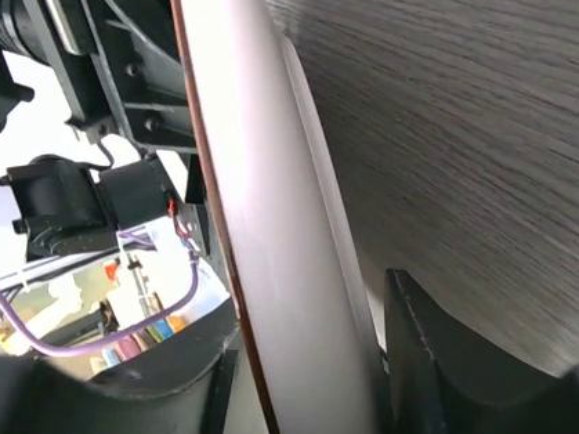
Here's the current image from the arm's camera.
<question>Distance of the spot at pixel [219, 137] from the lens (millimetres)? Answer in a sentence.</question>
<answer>The depth of the spot at pixel [219, 137] is 81 millimetres.</answer>
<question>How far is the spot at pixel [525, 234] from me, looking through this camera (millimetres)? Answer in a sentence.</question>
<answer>The distance from the camera to the spot at pixel [525, 234] is 147 millimetres.</answer>
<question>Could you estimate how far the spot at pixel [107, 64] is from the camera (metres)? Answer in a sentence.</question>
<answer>Looking through the camera, the spot at pixel [107, 64] is about 0.245 metres away.</answer>
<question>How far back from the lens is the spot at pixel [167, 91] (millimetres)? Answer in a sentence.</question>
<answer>The distance from the camera to the spot at pixel [167, 91] is 257 millimetres.</answer>
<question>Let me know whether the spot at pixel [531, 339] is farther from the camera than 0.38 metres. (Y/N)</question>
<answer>N</answer>
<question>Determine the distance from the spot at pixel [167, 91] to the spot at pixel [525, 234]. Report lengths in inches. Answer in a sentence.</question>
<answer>The straight-line distance between the spot at pixel [167, 91] and the spot at pixel [525, 234] is 7.0 inches.</answer>
